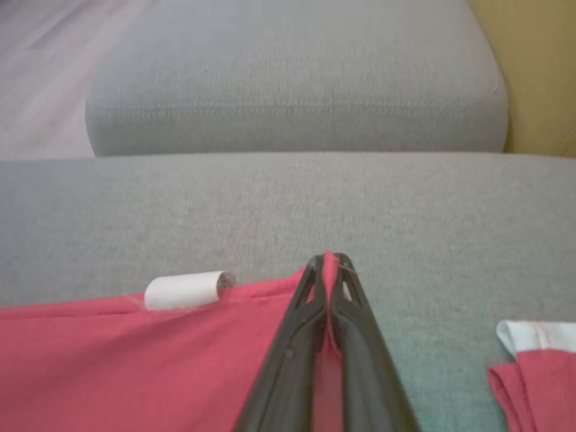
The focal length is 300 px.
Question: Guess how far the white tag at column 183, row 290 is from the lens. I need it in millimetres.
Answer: approximately 151 millimetres

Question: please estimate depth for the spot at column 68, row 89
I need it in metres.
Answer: approximately 1.126 metres

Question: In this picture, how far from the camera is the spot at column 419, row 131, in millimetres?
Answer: approximately 323 millimetres

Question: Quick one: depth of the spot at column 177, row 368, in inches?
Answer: approximately 5.2 inches

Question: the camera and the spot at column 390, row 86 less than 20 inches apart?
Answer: yes

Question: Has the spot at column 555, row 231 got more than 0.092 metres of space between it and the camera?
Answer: yes

